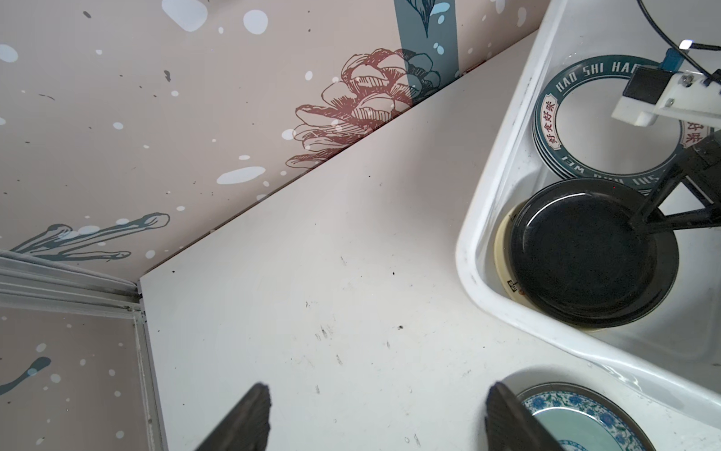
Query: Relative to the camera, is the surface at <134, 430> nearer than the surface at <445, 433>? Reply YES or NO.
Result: NO
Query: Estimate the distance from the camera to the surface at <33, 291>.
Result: It's roughly 40.2 cm from the lens.
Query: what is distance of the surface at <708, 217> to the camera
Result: It's 24.5 cm away.
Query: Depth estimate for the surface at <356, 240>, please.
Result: Depth: 42.2 cm.
